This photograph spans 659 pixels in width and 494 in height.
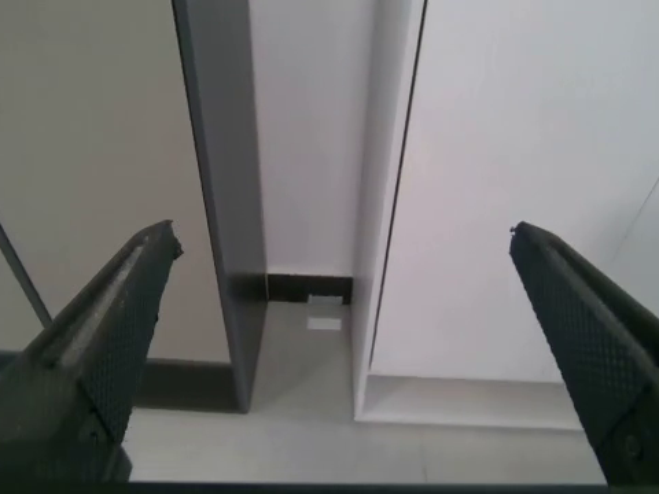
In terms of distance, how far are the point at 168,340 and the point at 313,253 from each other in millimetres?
273

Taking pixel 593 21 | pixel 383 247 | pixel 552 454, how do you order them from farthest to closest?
pixel 552 454, pixel 383 247, pixel 593 21

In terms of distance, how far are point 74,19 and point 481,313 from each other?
430 mm

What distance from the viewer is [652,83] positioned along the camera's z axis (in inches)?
12.47

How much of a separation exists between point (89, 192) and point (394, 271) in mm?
281

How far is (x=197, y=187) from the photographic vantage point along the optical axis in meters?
0.371

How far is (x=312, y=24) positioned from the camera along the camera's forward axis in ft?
1.615

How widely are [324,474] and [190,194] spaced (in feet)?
1.243

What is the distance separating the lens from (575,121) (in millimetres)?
333

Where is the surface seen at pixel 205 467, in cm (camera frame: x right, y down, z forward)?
(-15.2, 26.9, 53.5)

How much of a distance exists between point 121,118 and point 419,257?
27.6cm

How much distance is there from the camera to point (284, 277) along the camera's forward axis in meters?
0.728

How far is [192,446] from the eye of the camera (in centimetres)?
55.3

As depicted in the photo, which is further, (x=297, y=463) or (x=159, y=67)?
(x=297, y=463)

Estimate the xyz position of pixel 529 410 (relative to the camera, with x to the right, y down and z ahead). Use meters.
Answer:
(0.264, 0.217, 0.600)

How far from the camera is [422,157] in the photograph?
1.157ft

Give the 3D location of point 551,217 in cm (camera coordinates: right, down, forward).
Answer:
(18.9, -2.5, 39.0)

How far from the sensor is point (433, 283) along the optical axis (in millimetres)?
440

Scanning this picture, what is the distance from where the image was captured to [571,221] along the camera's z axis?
392 millimetres

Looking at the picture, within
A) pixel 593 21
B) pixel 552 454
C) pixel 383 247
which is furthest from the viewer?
pixel 552 454

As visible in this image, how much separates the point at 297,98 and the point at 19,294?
37.8 cm

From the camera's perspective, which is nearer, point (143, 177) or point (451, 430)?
point (143, 177)

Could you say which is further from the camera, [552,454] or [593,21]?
[552,454]
